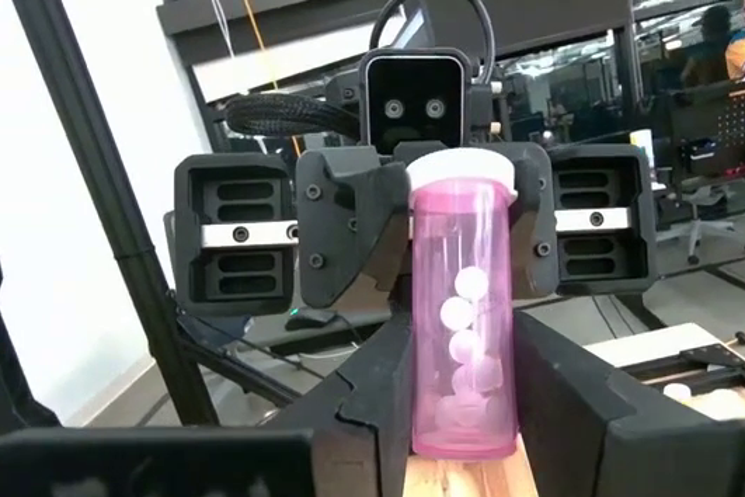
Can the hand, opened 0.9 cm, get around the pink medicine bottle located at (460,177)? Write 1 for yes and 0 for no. 0
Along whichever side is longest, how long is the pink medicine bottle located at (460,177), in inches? It comes to about 2.6 in.
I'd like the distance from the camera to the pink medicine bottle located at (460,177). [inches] It's 3.9 in away.
